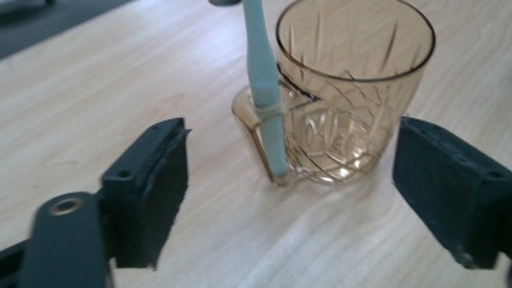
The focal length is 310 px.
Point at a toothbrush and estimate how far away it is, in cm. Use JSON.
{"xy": [263, 77], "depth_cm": 14.2}
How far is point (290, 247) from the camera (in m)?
0.185
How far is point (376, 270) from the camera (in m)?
0.174
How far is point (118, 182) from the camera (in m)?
0.065
